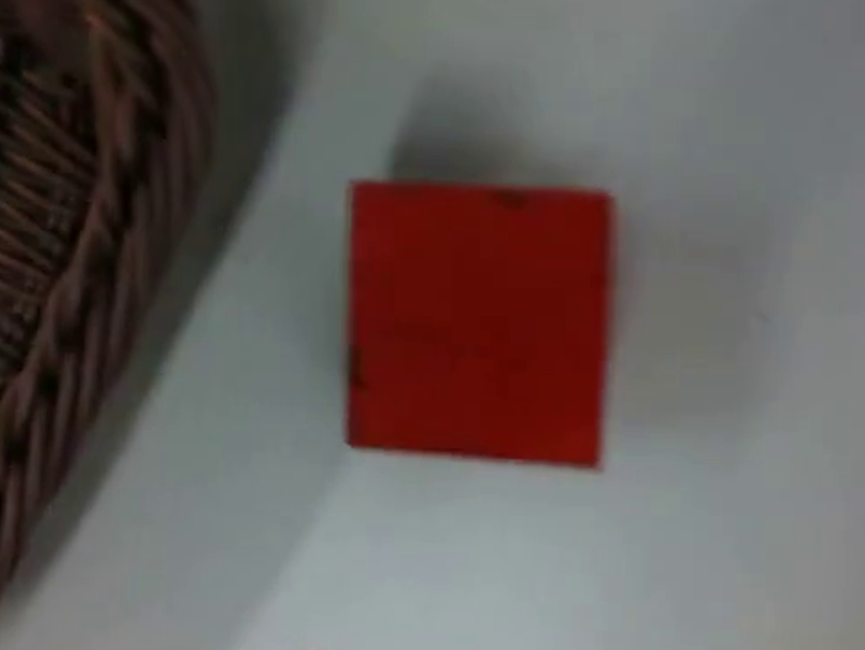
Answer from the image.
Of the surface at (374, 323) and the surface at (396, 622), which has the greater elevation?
The surface at (374, 323).

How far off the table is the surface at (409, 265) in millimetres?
Approx. 48 mm.

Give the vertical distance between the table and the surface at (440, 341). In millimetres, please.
Approx. 49 mm.

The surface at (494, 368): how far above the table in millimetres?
Approx. 48 mm.

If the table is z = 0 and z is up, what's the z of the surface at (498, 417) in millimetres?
Approx. 49 mm.

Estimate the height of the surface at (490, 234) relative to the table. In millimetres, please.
Approx. 47 mm.

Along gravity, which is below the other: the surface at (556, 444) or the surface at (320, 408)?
The surface at (320, 408).

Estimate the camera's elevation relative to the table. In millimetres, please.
Approx. 245 mm.

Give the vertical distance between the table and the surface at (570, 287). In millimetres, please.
Approx. 48 mm.

